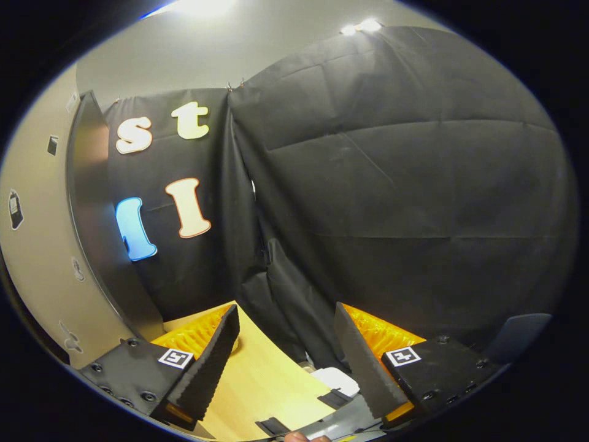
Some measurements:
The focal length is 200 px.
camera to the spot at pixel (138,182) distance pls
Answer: 648mm
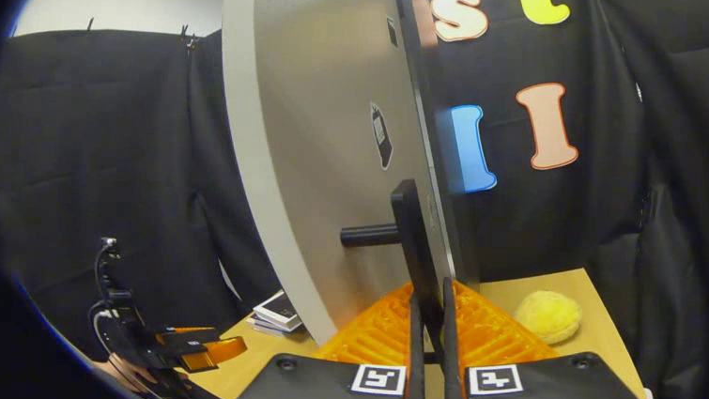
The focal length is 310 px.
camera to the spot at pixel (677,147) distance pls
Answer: 423mm
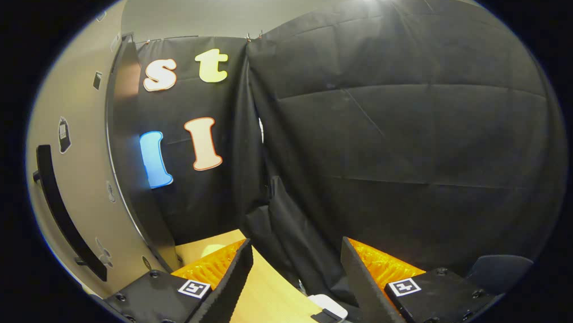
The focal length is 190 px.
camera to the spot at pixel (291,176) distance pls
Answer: 867mm
